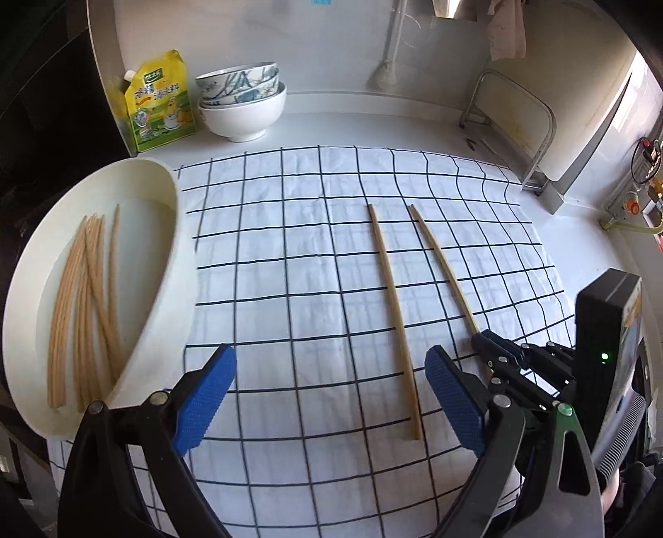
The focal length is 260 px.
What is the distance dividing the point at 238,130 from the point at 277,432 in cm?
36.0

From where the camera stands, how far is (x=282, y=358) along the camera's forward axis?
0.189m

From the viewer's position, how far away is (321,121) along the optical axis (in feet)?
1.242

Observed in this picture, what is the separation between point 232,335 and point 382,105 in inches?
18.31

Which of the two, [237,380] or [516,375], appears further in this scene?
[237,380]

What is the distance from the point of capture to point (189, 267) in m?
0.168

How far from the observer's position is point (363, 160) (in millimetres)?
294

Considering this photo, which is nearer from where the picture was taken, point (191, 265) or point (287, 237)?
point (191, 265)

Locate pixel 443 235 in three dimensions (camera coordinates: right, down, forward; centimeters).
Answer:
(12.8, -4.8, 26.5)

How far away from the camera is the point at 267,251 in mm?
237

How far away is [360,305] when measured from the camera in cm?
21.8

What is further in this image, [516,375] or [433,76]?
[433,76]

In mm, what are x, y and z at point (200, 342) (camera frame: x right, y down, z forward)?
(-110, 54, 189)

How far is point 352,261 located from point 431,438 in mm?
175

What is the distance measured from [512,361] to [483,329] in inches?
2.33

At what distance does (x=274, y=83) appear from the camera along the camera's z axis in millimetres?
267

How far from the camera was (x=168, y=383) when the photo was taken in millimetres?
168

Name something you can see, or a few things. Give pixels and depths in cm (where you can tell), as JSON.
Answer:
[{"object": "checked cloth", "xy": [289, 257], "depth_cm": 23.5}, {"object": "white basin", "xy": [157, 314], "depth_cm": 11.9}, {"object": "yellow seasoning pouch", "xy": [159, 108], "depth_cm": 29.1}, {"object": "metal rack", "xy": [552, 128]}]
